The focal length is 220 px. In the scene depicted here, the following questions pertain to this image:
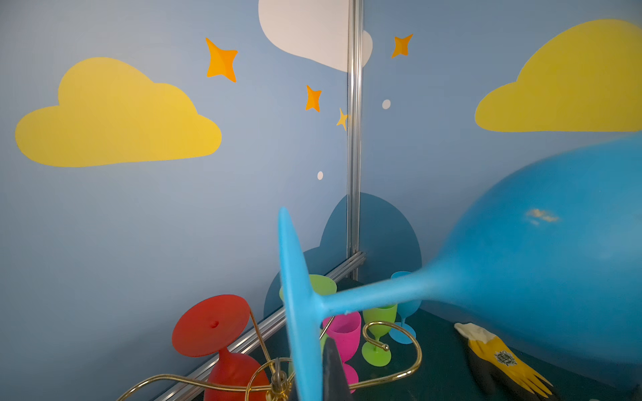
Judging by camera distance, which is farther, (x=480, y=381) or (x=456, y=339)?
(x=456, y=339)

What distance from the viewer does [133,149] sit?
1.118ft

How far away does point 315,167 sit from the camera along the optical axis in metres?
0.66

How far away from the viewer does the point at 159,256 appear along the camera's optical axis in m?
0.40

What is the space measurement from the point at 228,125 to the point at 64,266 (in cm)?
31.8

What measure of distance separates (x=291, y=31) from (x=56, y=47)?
15.60 inches

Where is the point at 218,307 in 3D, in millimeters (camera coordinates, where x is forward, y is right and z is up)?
(250, -109, -93)

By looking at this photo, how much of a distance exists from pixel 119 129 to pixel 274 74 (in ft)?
1.01

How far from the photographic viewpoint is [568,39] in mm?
424

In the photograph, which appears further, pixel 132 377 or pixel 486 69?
pixel 486 69

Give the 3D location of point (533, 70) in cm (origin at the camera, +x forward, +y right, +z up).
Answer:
(46.2, 44.4, 28.4)

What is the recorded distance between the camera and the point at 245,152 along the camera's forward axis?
48.0 cm

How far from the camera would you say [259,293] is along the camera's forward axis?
59.8 cm

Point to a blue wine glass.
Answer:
[542, 264]

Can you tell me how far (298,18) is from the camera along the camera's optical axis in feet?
1.67

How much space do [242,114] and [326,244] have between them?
1.523ft

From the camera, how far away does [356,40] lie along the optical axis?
64.6 centimetres
